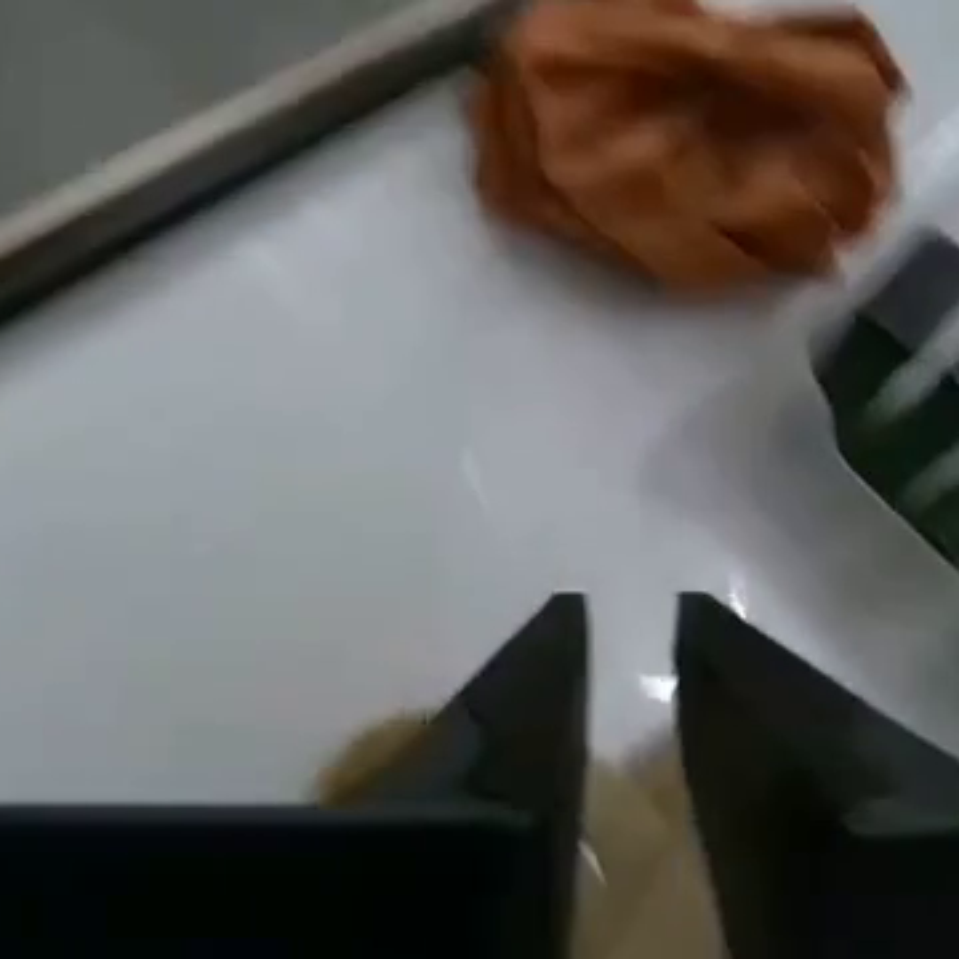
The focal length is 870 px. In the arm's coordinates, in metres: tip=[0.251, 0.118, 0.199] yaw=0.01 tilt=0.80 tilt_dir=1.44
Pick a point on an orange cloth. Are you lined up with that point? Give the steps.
Orange cloth: pixel (680, 123)
Going straight down, the gripper lands at: (503, 801)
Gap right in the picture ≈ 0.060 m
Gap up in the picture ≈ 0.260 m
Picture right, in the arm's axes = (cos(yaw), sin(yaw)) = (cos(0.01), sin(0.01)) = (1.000, 0.010)
Picture up, in the arm's axes = (-sin(yaw), cos(yaw)) = (-0.010, 1.000)
Move = gap right × picture right + gap up × picture up = 0.060 × (1.000, 0.010) + 0.260 × (-0.010, 1.000) = (0.057, 0.261) m
New position = tip + move = (0.251, 0.118) + (0.057, 0.261) = (0.308, 0.379) m
Distance to move = √(0.057² + 0.261²) = 0.267 m
Lined up (within 0.02 m)? 0.267 ≥ 0.02, so no
